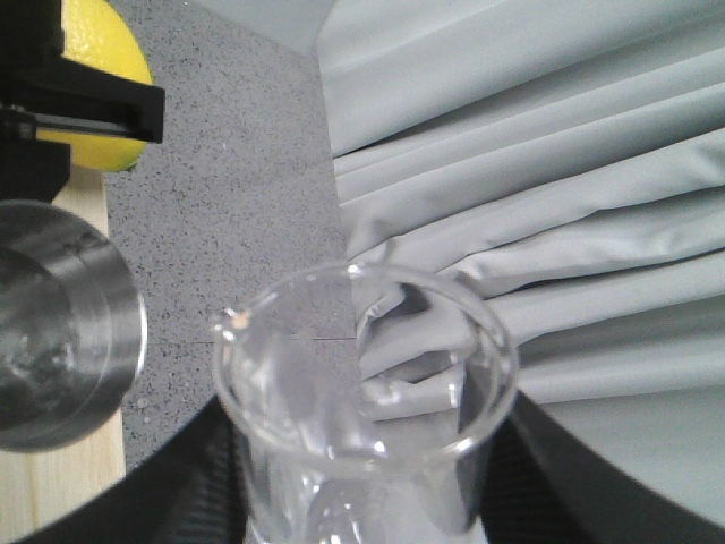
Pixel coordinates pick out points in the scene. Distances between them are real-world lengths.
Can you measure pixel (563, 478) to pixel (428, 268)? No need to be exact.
18 inches
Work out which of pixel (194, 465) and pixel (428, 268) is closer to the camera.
pixel (194, 465)
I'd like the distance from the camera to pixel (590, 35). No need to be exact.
20 inches
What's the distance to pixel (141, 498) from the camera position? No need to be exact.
3 inches
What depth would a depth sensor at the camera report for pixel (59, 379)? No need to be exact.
4 inches
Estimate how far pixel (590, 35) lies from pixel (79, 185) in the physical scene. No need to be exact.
18 inches
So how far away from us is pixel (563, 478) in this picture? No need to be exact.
3 inches
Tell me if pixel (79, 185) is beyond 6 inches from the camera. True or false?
true
